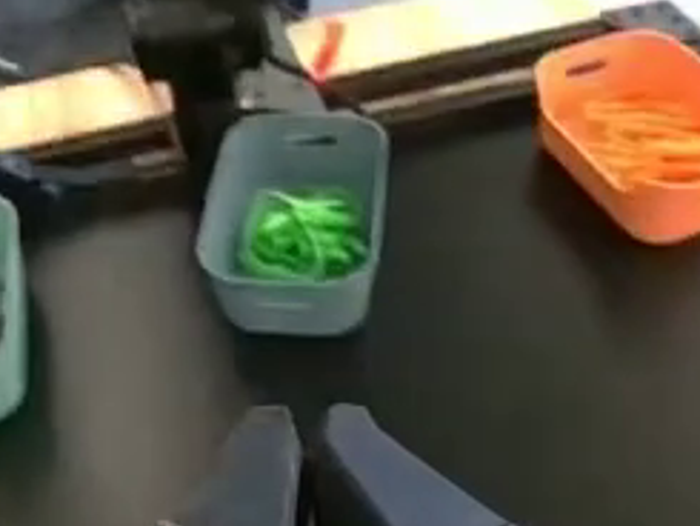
**What's the depth of the spot at pixel x=232, y=410 in this frame? (Unit: cm)**
53.9

**So how far away from us is the spot at pixel x=455, y=381 in this picture? (Unit: cm)**
55.1

**In three-dimensional space, how far apart are the spot at pixel x=158, y=395 and the spot at pixel x=652, y=215? (Unit: cm)**
32.5

